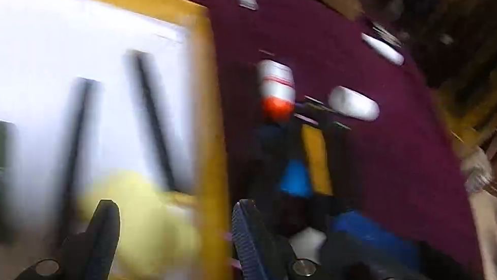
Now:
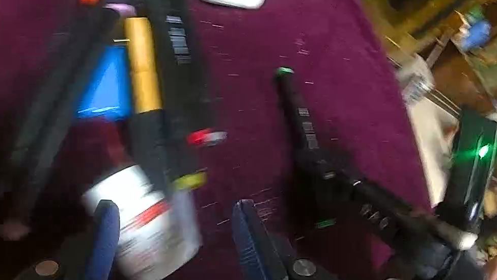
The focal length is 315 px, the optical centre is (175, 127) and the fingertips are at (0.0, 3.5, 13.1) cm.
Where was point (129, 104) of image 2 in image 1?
[310, 189]
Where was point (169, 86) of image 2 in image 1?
[336, 180]
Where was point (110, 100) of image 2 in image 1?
[300, 184]
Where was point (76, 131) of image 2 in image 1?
[275, 203]
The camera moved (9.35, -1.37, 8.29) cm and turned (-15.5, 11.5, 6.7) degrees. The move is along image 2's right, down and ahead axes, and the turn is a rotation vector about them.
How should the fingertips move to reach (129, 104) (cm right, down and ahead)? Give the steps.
Same point in image 1: (310, 189)
Lens distortion: too large to triangulate
Depth by eye ≈ 18.9 cm
Right of the camera = (x − centre x) × depth / focal length = (129 − 175) × 18.9 / 315 = -2.8 cm
Down from the camera = (y − centre y) × depth / focal length = (104 − 127) × 18.9 / 315 = -1.4 cm
From the fingertips = (right, down, depth) − fingertips = (-2.8, -1.4, 18.9) − (0.0, 3.5, 13.1) = (-2.8, -4.9, 5.8) cm
Is that point where the fingertips would close? no
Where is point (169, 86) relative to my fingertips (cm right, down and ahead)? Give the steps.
Same point in image 1: (336, 180)
Lens distortion: too large to triangulate
Depth by eye ≈ 19.3 cm
Right of the camera = (x − centre x) × depth / focal length = (169 − 175) × 19.3 / 315 = -0.4 cm
Down from the camera = (y − centre y) × depth / focal length = (86 − 127) × 19.3 / 315 = -2.5 cm
From the fingertips = (right, down, depth) − fingertips = (-0.4, -2.5, 19.3) − (0.0, 3.5, 13.1) = (-0.4, -6.0, 6.2) cm
Is that point where the fingertips would close? no
